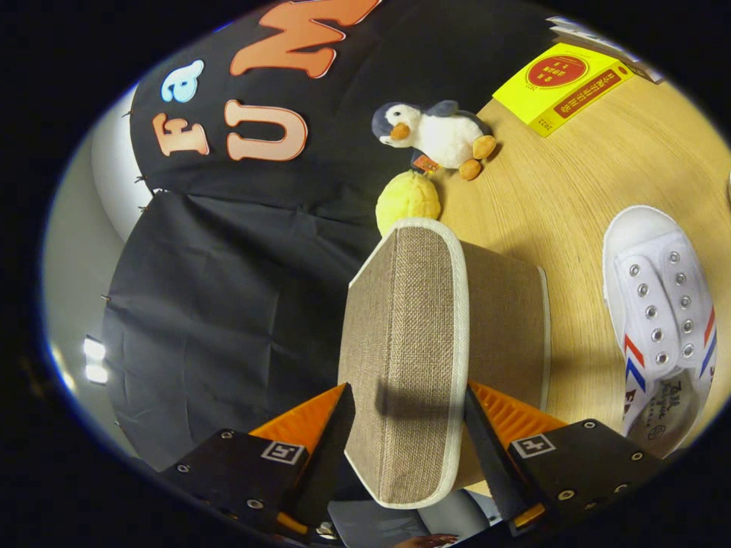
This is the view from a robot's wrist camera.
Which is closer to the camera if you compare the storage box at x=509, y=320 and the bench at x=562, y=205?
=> The storage box
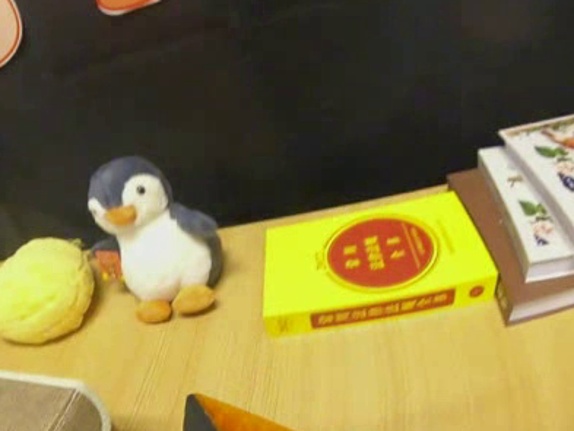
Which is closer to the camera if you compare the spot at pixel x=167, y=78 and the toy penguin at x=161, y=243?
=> The toy penguin at x=161, y=243
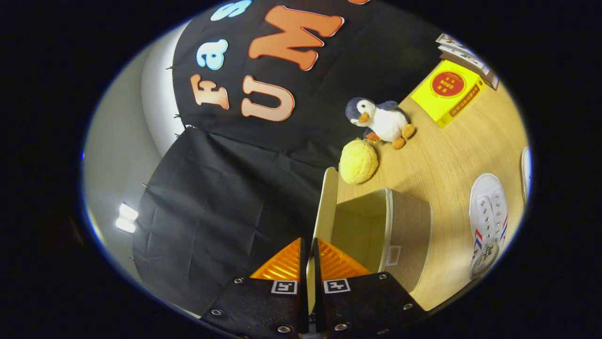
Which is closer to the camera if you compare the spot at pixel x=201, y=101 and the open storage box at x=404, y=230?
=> The open storage box at x=404, y=230
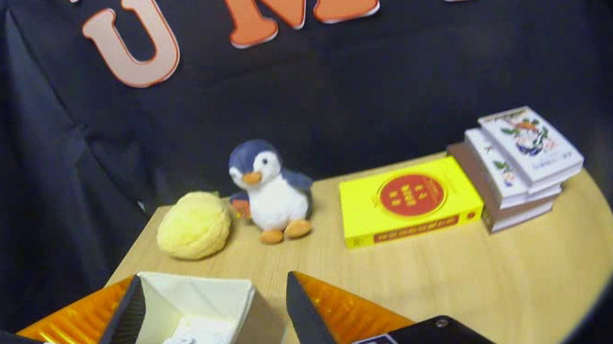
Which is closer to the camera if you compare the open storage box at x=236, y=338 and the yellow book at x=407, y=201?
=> The open storage box
